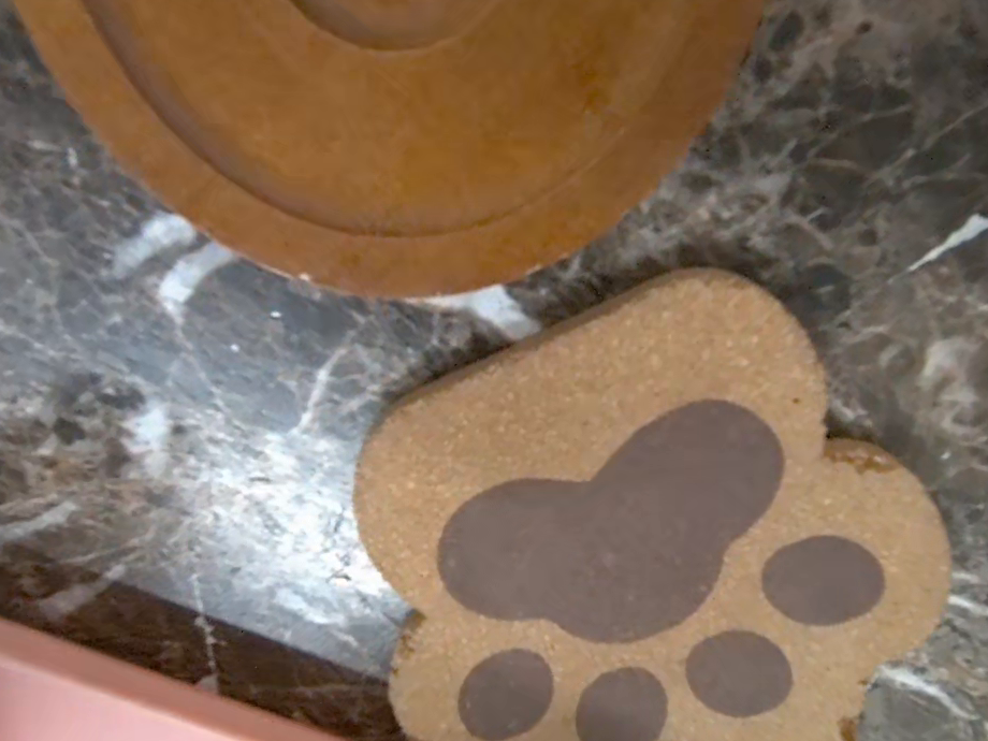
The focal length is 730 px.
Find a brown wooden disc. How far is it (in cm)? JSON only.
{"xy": [394, 22], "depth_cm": 10.5}
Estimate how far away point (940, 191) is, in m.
0.120
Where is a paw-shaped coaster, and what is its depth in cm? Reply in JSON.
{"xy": [666, 567], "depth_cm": 14.5}
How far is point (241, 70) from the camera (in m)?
0.106
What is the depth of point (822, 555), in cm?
14.3
